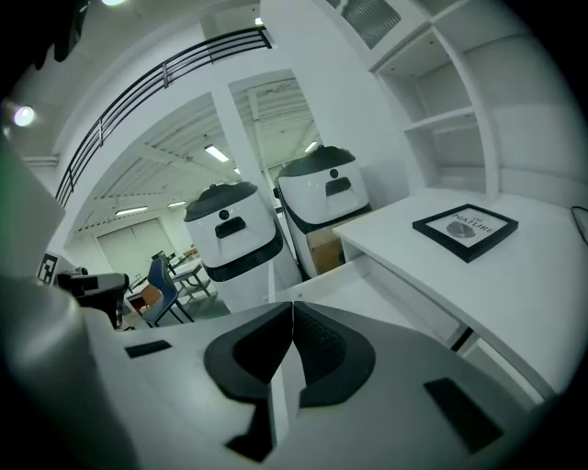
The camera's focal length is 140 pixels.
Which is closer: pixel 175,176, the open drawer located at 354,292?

Closer: the open drawer located at 354,292

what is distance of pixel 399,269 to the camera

The camera is 18.1cm from pixel 399,269.

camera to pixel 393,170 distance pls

68.9cm.

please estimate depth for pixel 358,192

About 77.2cm from the camera.

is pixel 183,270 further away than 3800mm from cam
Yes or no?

no

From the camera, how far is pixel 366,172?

The camera is 94.6cm from pixel 366,172.

